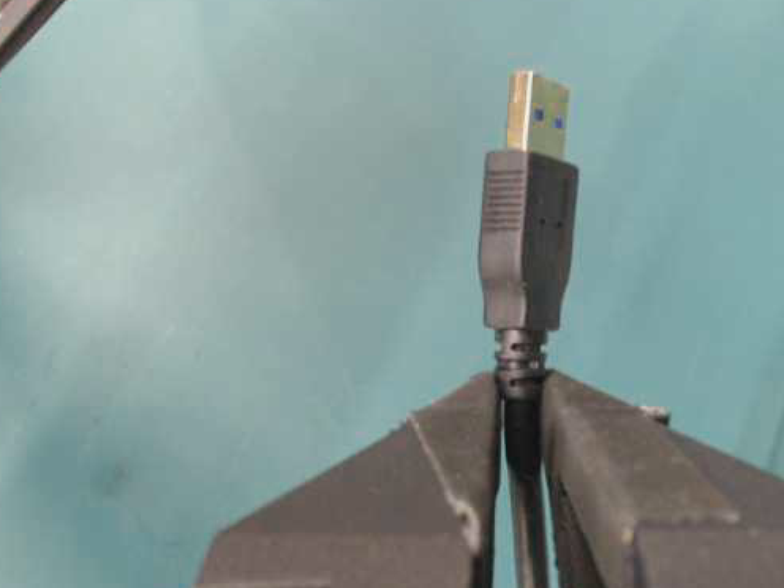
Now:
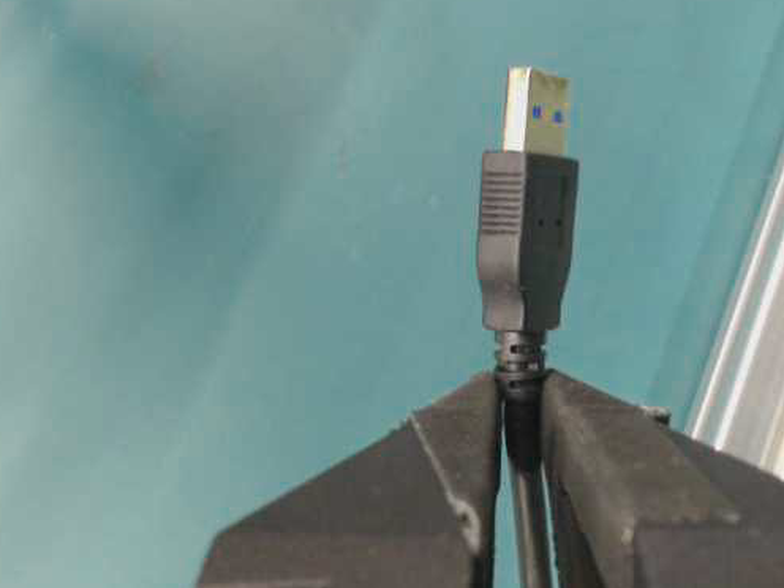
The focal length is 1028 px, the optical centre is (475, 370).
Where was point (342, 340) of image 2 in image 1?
out of view
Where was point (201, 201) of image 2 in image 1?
out of view
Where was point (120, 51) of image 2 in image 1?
[94, 451]
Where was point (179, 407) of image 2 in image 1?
out of view
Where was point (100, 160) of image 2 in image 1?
[59, 576]
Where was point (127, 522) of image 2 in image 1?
out of view
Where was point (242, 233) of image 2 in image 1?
out of view
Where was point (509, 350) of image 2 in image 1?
moved
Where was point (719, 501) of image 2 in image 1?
on the gripper
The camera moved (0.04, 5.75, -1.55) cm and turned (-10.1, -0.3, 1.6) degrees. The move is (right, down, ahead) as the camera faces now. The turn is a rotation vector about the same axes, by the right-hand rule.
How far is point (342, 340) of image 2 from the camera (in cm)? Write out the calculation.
In image 1: out of view, so can't triangulate
Estimated depth ≈ 23.9 cm
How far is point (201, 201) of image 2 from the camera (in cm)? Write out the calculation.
In image 1: out of view, so can't triangulate
Estimated depth ≈ 24.4 cm
